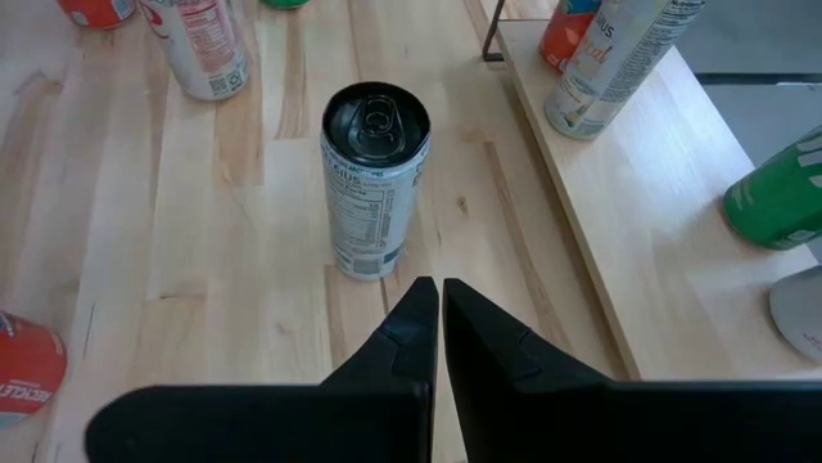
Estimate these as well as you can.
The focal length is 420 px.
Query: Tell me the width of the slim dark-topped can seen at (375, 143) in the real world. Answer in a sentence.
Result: Measured across, the slim dark-topped can seen at (375, 143) comes to 5.0 centimeters.
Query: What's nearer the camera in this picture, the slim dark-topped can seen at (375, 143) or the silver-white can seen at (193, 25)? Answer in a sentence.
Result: For the slim dark-topped can seen at (375, 143) versus the silver-white can seen at (193, 25), closer to the camera is the slim dark-topped can.
